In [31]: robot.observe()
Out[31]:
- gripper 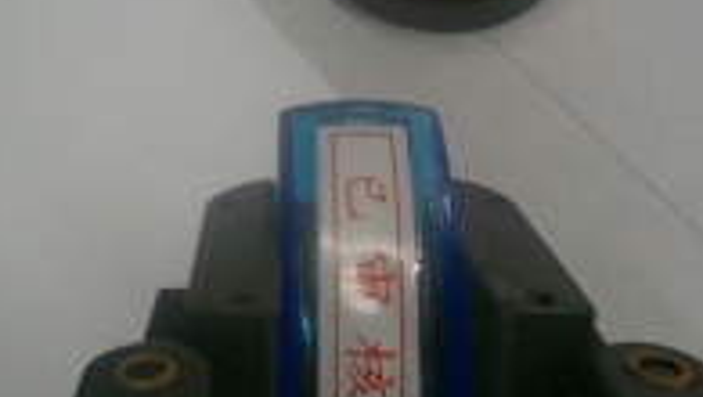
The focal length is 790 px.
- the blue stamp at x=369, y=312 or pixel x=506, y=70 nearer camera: the blue stamp at x=369, y=312
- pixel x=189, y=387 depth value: 0.066 meters
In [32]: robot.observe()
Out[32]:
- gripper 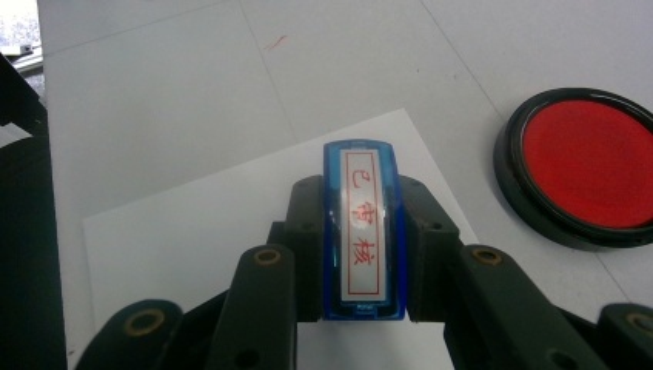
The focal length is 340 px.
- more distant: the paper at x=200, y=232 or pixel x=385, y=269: the paper at x=200, y=232
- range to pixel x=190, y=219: 0.139 meters
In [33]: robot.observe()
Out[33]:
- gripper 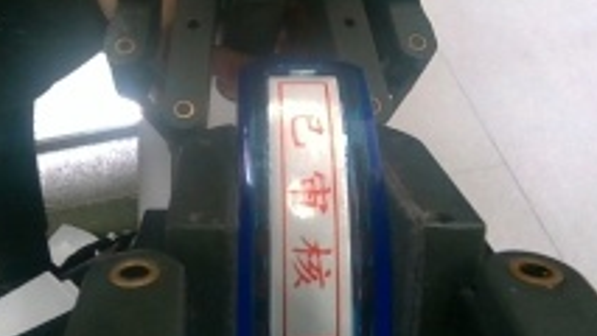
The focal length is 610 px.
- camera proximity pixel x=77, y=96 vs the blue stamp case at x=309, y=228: the blue stamp case at x=309, y=228
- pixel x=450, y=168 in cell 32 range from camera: 0.144 meters
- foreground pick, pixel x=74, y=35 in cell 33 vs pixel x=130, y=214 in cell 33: pixel x=74, y=35 in cell 33
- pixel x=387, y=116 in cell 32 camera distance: 0.155 meters
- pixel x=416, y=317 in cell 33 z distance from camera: 0.075 meters
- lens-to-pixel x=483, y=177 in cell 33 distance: 0.332 meters
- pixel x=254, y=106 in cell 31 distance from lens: 0.189 meters
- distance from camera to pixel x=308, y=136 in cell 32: 0.152 meters
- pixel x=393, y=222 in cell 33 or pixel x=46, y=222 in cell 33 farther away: pixel x=46, y=222 in cell 33
